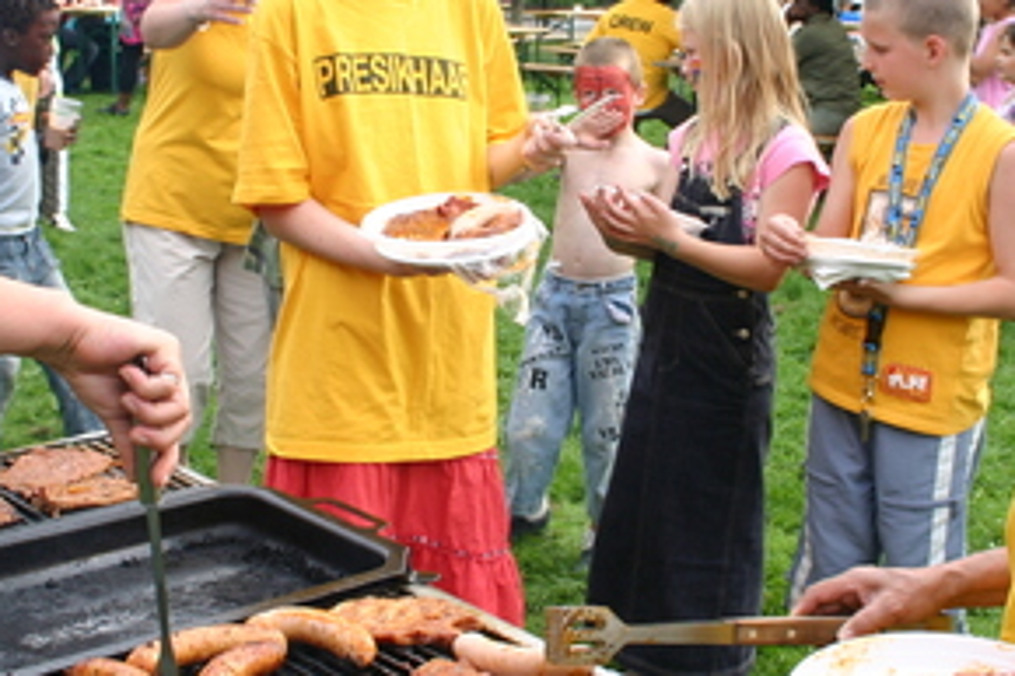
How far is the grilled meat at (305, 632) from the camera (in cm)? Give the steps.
Edges: (248, 617), (373, 661)
Actual size ≈ 20.0 cm
Size in the image = √((373 − 248)² + (661 − 617)²) = 133 px
Focal length ≈ 1480 px
Distance from the camera = focal length × actual size / size in the image = 1480 × 20.0 / 133 = 222.6 cm
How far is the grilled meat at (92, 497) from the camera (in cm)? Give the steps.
Edges: (39, 503), (133, 484)
Actual size ≈ 17.9 cm
Size in the image = √((133 − 39)² + (503 − 484)²) = 96 px
Distance from the camera = focal length × actual size / size in the image = 1480 × 17.9 / 96 = 276.0 cm
